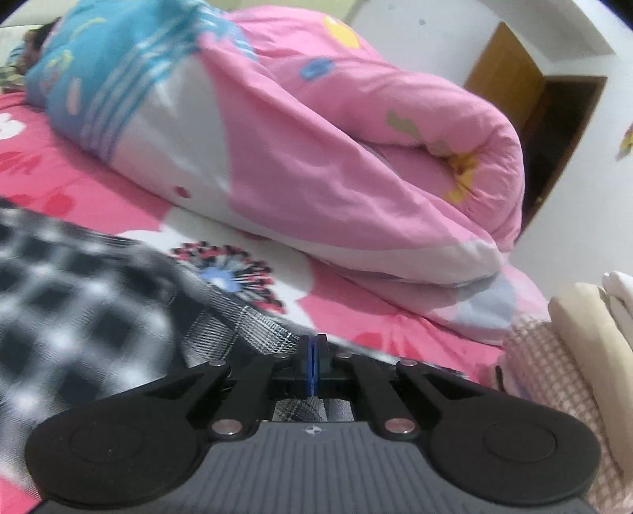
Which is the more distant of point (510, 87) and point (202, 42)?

Point (510, 87)

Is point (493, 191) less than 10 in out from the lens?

No

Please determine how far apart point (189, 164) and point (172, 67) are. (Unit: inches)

4.7 in

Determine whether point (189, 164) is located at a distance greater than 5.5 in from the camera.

Yes

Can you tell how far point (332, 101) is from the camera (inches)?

14.6 in

